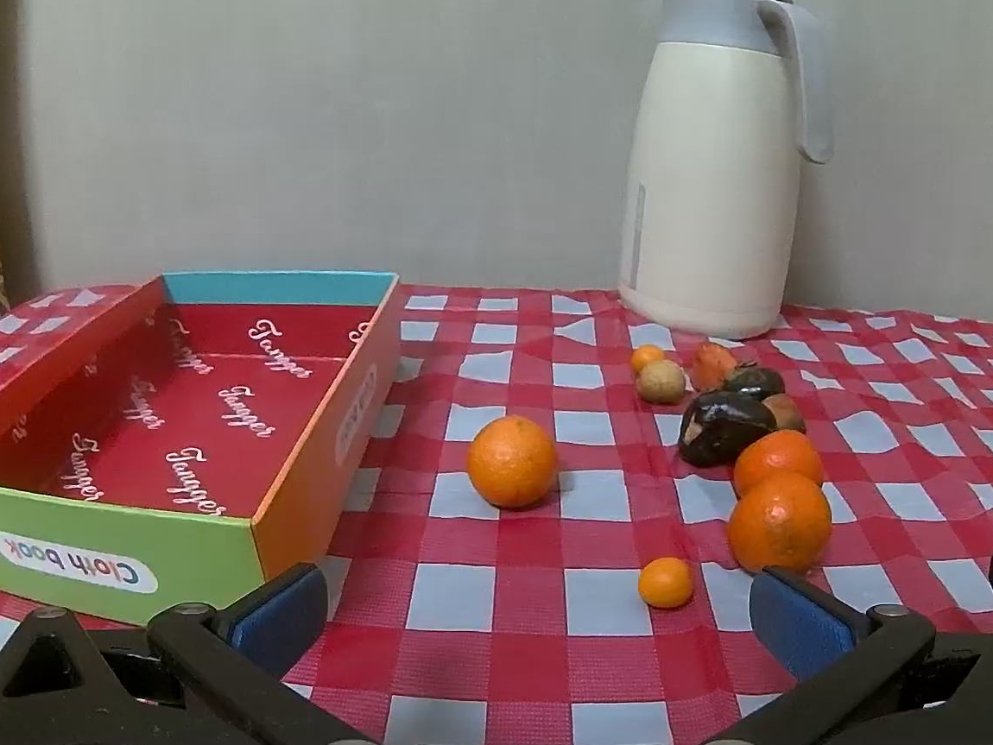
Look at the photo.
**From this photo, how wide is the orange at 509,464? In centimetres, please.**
3.8

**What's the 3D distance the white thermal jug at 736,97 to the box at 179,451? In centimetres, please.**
39.6

